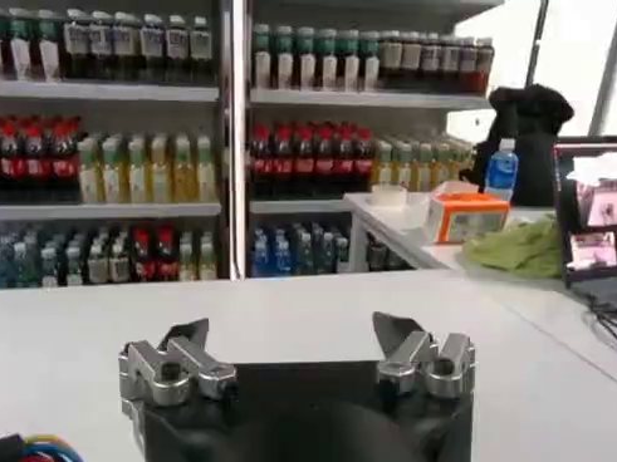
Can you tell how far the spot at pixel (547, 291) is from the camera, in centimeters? approximately 68.6 centimeters
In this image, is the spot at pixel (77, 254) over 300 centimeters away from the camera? no
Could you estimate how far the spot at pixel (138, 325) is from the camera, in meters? approximately 0.506 meters
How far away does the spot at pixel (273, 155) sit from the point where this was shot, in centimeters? approximately 138.3 centimeters
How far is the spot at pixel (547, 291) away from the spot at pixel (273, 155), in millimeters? approximately 927 millimeters
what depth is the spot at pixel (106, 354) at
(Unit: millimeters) approximately 445 millimeters
